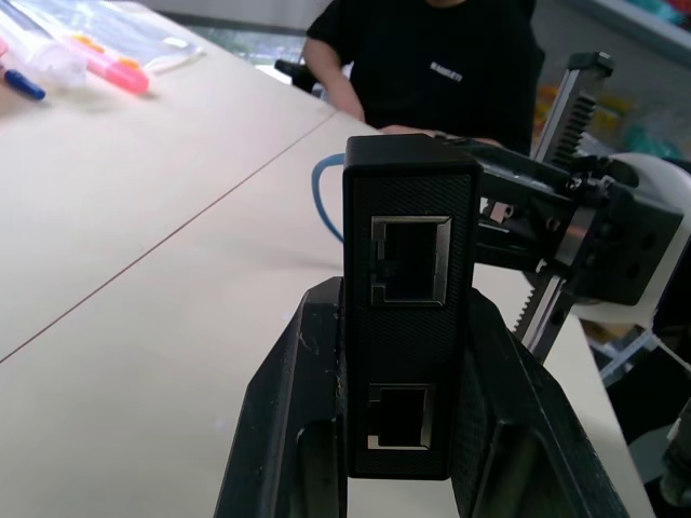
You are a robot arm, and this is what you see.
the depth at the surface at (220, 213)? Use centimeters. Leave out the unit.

32.2

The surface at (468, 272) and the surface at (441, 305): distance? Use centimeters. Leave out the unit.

0.7

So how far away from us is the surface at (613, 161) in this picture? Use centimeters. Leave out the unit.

13.9

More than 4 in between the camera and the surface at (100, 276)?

yes

